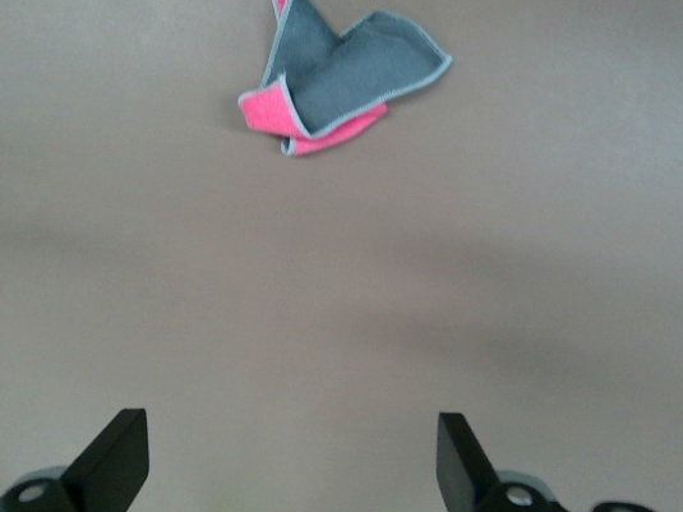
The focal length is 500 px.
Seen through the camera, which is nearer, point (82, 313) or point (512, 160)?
point (512, 160)

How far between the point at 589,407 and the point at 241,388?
0.40 meters

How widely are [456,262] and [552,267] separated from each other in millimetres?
102

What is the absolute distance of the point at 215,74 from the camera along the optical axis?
1.547 feet

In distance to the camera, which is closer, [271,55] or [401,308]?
[271,55]

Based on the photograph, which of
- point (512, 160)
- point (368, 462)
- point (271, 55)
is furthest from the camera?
point (368, 462)

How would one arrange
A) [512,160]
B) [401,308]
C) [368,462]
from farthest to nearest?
[368,462] → [401,308] → [512,160]

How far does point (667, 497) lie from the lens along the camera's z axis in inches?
23.93

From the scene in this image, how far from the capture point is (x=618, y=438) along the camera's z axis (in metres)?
0.58

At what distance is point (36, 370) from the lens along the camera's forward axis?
0.56 m

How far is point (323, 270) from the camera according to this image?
0.53 metres

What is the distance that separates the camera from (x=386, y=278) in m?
0.53

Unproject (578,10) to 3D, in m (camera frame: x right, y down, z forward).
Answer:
(0.222, -0.230, 0.457)

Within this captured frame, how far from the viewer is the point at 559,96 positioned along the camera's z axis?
479 millimetres

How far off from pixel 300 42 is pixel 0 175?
0.34m

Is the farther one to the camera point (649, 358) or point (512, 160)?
point (649, 358)

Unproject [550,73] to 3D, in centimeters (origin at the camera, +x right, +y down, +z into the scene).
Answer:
(20.2, -17.6, 47.3)

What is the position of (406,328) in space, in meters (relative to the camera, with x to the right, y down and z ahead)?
(0.071, 0.079, 0.545)

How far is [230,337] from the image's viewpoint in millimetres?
547

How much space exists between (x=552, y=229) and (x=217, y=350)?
38.3cm

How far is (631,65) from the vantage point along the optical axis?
471 millimetres

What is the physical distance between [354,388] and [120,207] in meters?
0.32

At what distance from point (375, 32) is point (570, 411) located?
1.528ft
